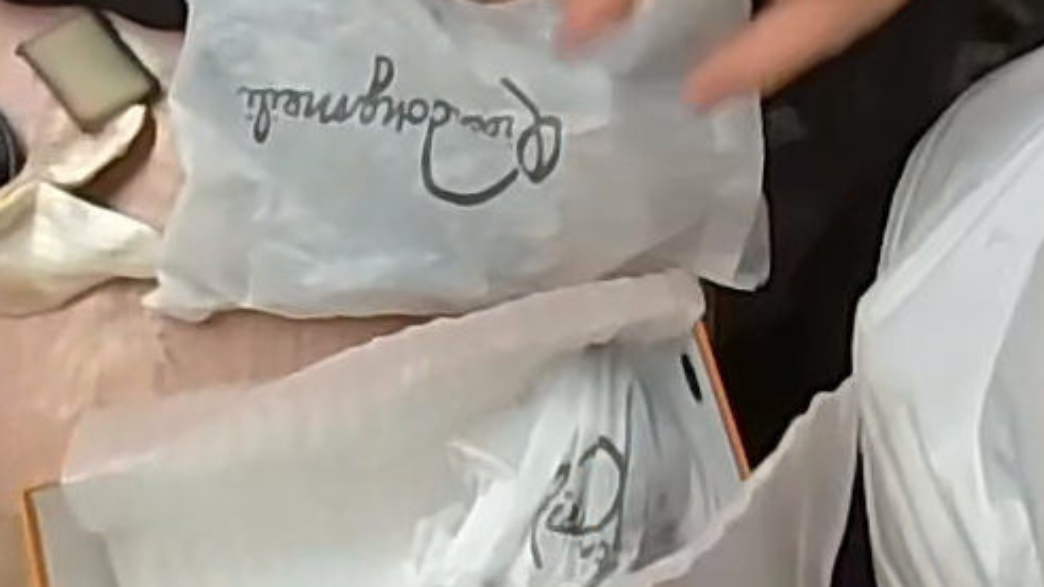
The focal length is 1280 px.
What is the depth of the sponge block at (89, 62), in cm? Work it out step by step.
Opposite edges: (52, 23), (123, 112)
Actual size ≈ 5.7 cm
Apparent size = √((123 - 52)² + (112 - 23)²) = 114 px
Depth = focal length · actual size / apparent size = 1280 · 5.7 / 114 = 64.0 cm
